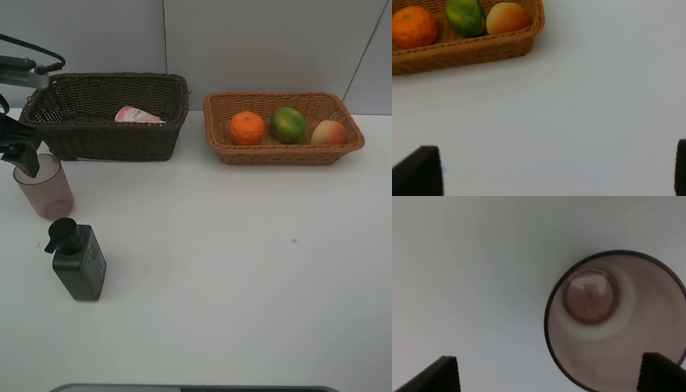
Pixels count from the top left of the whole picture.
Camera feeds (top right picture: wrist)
* **the tan basket at pixel <457, 51> fingertip range:** 0.404 m
